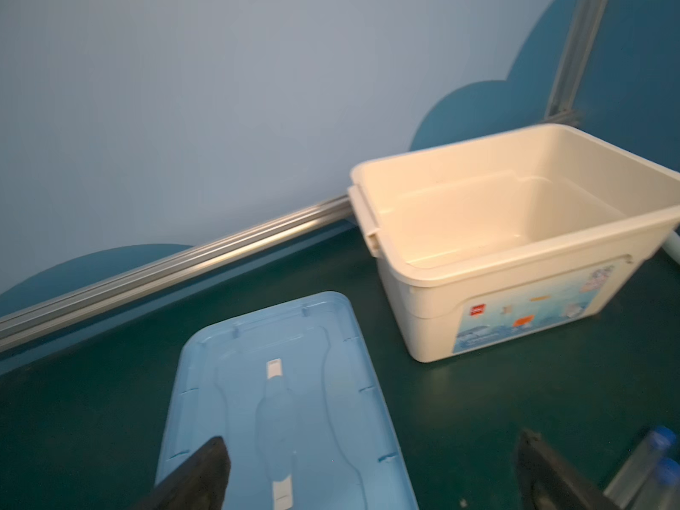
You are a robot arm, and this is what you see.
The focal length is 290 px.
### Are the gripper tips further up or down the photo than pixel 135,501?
The gripper tips are further up in the photo.

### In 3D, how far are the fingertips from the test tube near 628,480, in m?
Close to 0.323 m.

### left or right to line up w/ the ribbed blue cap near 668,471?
Right!

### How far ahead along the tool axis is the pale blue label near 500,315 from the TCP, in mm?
The pale blue label near 500,315: 196 mm.

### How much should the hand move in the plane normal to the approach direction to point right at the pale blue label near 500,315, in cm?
You'd move 14.6 cm right and 8.3 cm down.

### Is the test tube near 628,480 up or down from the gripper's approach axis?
Go down.

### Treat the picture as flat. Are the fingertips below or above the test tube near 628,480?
In the picture, the fingertips are above the test tube near 628,480.

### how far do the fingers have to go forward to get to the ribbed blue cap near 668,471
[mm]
Approx. 96 mm.

